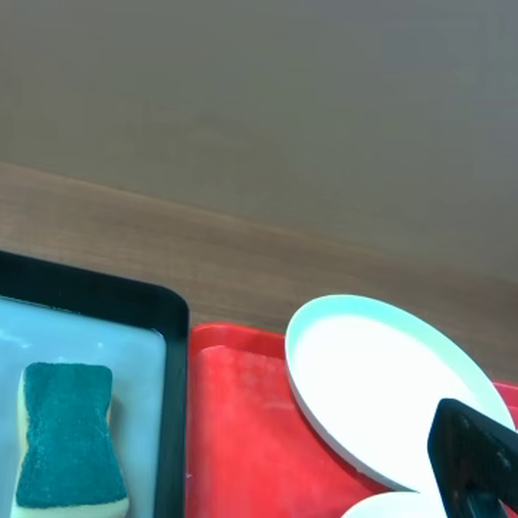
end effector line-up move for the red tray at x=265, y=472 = 4 cm to the right / 18 cm down
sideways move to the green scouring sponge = 6 cm to the left
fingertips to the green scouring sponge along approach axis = 9 cm
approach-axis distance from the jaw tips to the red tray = 14 cm
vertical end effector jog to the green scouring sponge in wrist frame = 13 cm down
